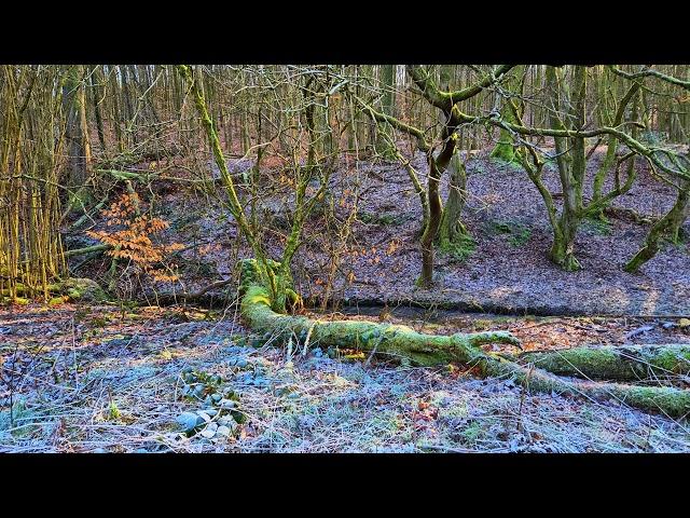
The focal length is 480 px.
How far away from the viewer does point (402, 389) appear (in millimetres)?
3861

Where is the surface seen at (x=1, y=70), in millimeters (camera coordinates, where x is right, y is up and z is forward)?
(-5338, 2925, 7496)

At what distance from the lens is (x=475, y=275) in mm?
10789

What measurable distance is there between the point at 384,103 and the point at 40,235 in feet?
34.9

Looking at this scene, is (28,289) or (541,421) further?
(28,289)

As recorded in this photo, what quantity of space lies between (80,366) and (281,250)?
6.95 m

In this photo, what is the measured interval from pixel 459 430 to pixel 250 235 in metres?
3.63

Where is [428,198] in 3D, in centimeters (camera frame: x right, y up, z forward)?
(163, 119, 943)

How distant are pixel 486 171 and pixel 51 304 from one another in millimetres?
12161

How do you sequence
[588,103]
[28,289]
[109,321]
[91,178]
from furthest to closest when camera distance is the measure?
[588,103] → [91,178] → [28,289] → [109,321]

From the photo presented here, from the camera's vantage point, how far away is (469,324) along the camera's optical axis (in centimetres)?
810

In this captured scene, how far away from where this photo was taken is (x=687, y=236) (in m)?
11.9

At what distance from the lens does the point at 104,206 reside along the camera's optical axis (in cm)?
1327

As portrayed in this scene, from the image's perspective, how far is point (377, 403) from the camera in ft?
11.9

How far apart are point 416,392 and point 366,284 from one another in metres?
6.57

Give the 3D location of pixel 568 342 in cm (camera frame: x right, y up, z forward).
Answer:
(247, -92, 532)

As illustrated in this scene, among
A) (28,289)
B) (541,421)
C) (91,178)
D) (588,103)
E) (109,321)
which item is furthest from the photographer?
(588,103)

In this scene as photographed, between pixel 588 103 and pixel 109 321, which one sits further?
pixel 588 103

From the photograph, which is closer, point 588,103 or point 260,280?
point 260,280

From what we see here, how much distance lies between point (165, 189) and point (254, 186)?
30.0 feet

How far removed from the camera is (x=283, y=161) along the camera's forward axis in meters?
7.65

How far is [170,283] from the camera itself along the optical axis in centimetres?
1033

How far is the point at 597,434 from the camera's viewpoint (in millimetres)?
3074
